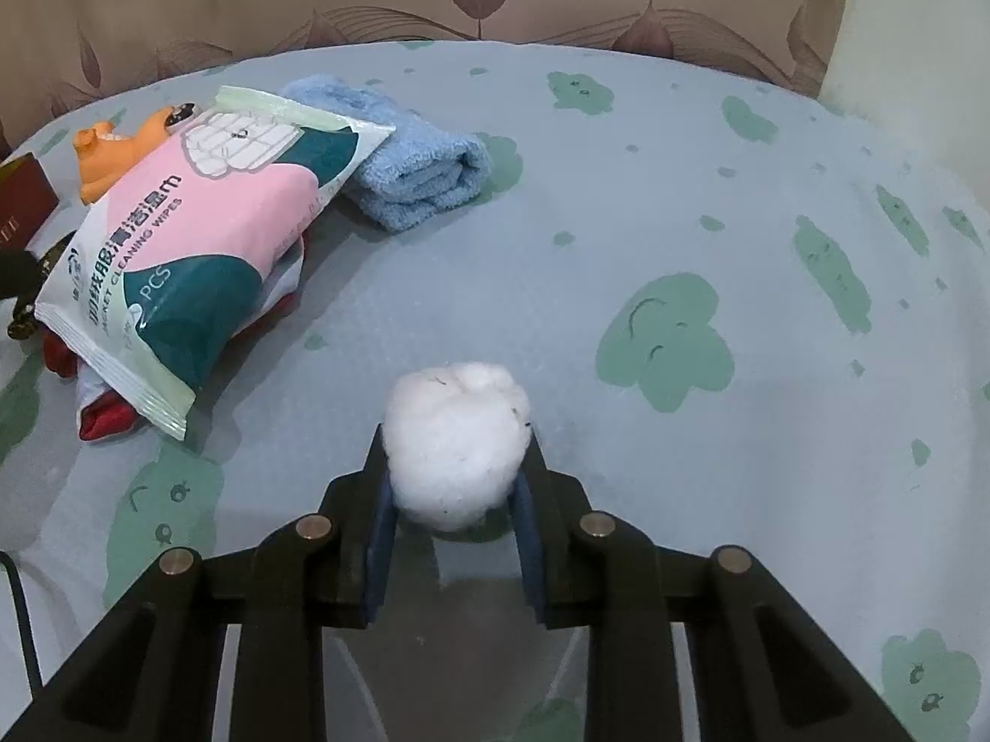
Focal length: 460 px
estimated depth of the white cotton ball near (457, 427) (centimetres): 10
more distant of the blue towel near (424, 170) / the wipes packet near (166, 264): blue towel
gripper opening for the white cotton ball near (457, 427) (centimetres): 3
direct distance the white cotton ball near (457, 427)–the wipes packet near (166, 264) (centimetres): 9
